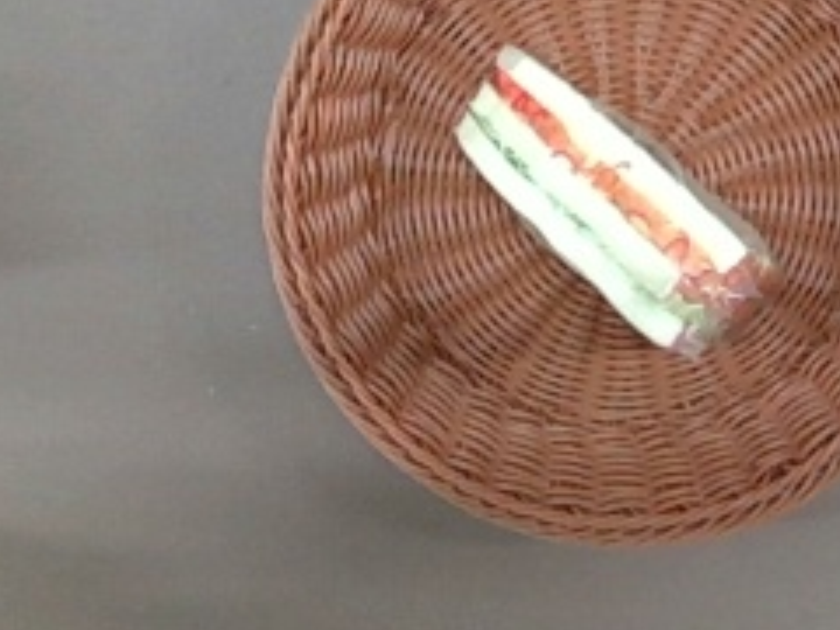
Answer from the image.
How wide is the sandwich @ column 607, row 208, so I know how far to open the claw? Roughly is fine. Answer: I'd estimate 5cm.
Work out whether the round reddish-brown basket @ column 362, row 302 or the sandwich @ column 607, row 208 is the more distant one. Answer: The round reddish-brown basket, it's more distant.
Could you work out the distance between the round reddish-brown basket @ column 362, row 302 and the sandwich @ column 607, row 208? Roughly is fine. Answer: Around 13cm, point to point.
